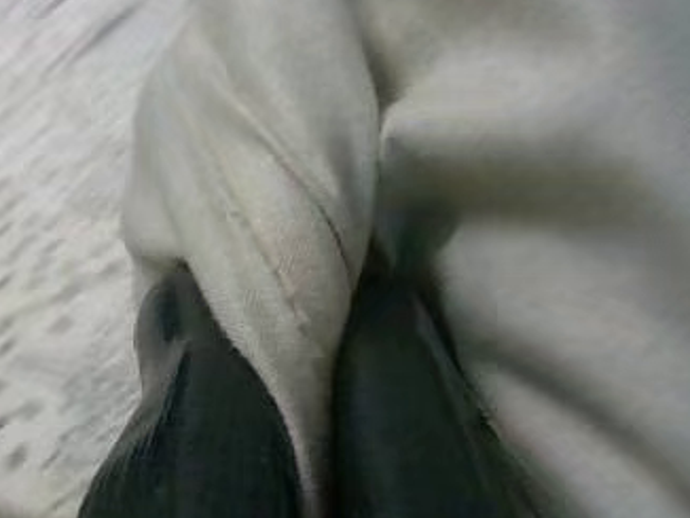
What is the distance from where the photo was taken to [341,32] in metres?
0.092

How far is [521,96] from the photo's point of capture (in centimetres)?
8.4

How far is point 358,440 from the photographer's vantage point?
6.4 centimetres

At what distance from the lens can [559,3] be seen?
0.281 ft

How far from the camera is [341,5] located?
0.094 metres

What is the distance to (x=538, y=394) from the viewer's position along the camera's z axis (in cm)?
7.6

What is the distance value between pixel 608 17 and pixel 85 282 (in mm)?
294

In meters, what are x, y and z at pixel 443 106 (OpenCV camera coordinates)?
(0.010, -0.015, 0.087)

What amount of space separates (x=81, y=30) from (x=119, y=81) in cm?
8.9

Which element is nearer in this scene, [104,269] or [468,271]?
[468,271]

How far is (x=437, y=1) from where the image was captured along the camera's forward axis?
0.303ft

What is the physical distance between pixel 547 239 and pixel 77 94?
439mm

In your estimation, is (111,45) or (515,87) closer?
(515,87)

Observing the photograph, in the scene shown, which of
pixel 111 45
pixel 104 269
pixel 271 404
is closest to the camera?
pixel 271 404

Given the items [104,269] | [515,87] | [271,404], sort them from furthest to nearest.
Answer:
[104,269] > [515,87] > [271,404]

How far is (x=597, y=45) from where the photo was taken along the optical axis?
0.083m

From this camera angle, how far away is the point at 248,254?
0.075m

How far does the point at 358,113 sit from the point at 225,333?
29mm

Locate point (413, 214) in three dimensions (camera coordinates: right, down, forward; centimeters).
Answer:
(0.7, -0.5, 8.9)

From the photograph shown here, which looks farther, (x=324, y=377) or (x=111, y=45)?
(x=111, y=45)

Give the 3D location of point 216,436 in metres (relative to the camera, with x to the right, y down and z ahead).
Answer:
(-0.009, 0.013, 0.060)

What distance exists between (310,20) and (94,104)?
401mm
